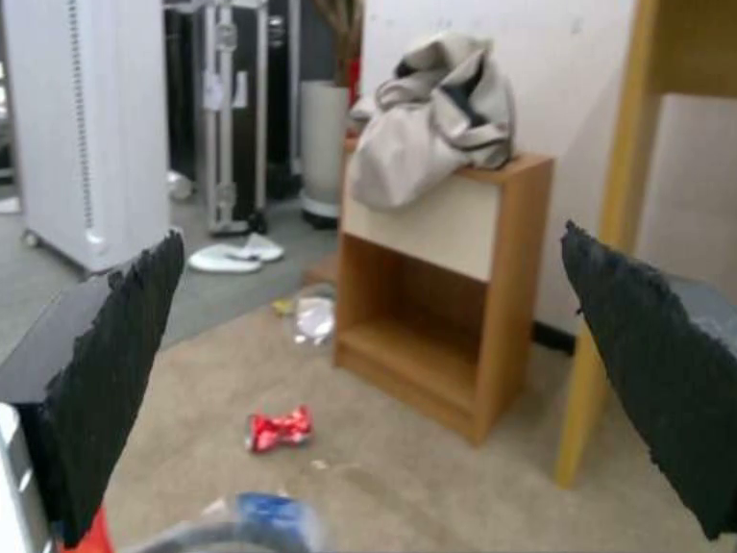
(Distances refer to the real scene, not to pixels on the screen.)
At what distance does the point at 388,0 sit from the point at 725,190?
1060 mm

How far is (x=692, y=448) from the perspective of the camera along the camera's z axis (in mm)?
93

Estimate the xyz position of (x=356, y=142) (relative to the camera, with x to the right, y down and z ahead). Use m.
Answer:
(-0.028, -0.226, 1.050)

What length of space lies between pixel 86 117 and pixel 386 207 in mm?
971

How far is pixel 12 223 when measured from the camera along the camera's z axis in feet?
6.090

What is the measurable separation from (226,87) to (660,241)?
1.517 metres

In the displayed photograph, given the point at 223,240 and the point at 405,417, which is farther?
the point at 223,240

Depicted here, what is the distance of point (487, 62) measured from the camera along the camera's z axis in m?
0.953

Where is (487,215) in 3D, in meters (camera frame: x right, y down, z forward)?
(0.228, -0.088, 0.917)

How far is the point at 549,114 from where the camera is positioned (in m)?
1.340

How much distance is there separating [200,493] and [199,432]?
147 mm

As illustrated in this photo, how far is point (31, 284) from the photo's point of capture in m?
1.427

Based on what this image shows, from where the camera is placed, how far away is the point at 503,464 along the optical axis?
98.5cm

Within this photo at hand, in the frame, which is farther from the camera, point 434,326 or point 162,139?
point 162,139

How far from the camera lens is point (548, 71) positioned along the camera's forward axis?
4.352 ft

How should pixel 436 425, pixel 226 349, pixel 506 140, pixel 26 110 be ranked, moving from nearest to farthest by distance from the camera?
pixel 506 140
pixel 436 425
pixel 226 349
pixel 26 110

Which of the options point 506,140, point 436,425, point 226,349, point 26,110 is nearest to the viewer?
point 506,140

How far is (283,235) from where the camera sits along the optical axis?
204.0cm

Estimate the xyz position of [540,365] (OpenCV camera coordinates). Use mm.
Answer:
(468, 183, 1323)

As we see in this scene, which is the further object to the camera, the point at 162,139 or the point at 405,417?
the point at 162,139

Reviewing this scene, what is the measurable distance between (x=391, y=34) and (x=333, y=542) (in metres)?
1.281

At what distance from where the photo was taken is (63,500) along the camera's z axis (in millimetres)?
72

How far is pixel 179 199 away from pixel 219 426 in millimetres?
1604
